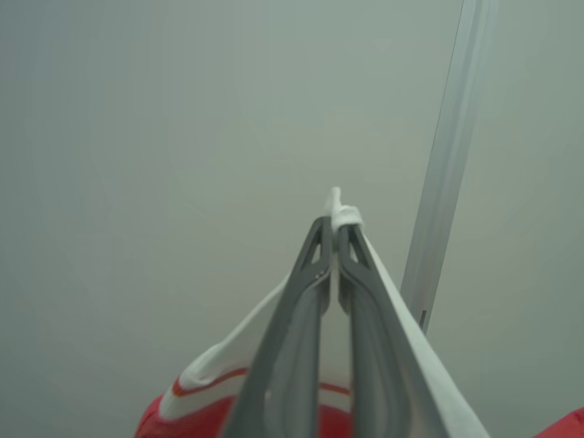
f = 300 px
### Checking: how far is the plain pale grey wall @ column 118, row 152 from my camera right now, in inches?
15.2 in

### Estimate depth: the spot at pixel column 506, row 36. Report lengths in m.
0.425 m

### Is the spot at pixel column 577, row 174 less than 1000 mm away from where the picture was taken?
yes

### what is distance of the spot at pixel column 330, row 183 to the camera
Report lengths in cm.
42.6 cm

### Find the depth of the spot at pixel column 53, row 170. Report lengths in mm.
384 mm

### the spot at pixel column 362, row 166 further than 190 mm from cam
yes

